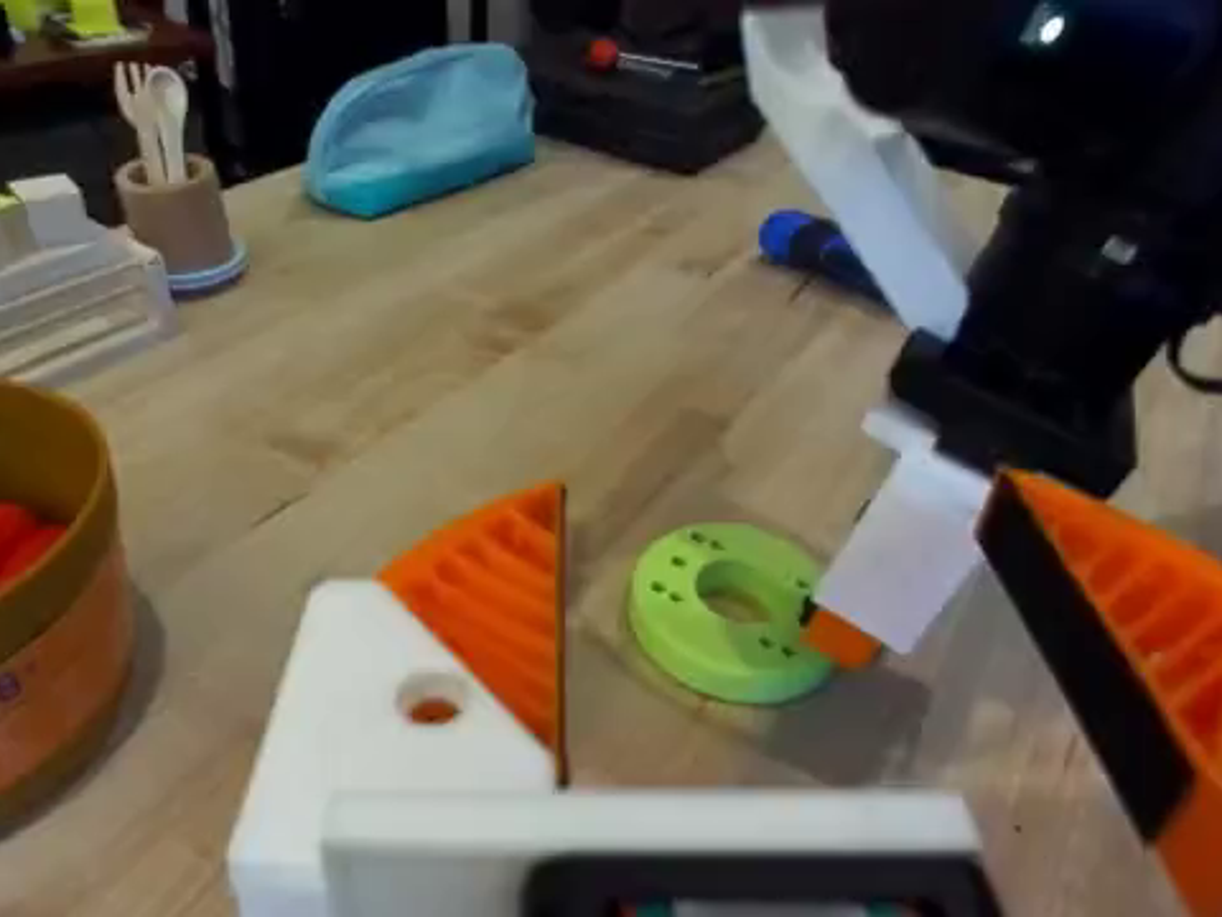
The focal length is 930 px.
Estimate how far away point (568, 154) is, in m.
0.839
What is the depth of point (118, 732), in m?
0.330
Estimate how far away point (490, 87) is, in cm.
75.0
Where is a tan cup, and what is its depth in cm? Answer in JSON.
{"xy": [174, 212], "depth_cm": 55.4}
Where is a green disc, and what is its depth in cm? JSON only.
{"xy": [744, 661], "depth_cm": 35.4}
